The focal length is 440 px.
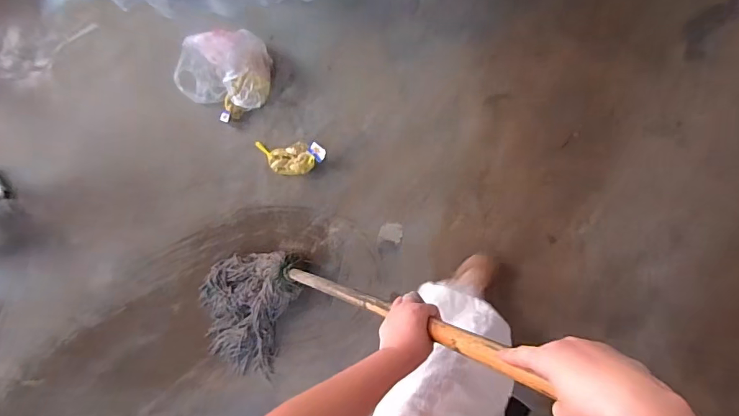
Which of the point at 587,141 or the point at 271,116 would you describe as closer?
the point at 587,141

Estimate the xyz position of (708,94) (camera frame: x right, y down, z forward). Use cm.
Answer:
(96.9, -32.4, 124.6)

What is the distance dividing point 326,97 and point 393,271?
597 millimetres

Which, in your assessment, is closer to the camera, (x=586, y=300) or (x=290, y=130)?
(x=586, y=300)

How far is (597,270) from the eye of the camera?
1244 millimetres

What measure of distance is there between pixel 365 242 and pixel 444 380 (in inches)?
30.50

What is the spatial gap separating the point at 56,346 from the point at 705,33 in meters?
2.256

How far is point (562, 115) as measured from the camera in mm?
1294

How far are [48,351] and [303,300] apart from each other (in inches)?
34.27

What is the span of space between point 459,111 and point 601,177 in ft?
1.478

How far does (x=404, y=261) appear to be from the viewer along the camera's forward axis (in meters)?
1.319

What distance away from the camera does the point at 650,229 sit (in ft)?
4.117

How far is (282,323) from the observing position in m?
1.365

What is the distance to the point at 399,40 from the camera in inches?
55.42

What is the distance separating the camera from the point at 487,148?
51.91 inches

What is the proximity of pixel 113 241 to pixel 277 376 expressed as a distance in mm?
719

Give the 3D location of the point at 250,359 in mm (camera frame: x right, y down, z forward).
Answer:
(-364, 465, 1376)

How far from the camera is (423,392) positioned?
23.20 inches

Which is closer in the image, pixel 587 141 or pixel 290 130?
pixel 587 141

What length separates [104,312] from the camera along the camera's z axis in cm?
147.9

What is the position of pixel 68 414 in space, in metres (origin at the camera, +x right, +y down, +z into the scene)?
(-1.044, 0.717, 1.572)
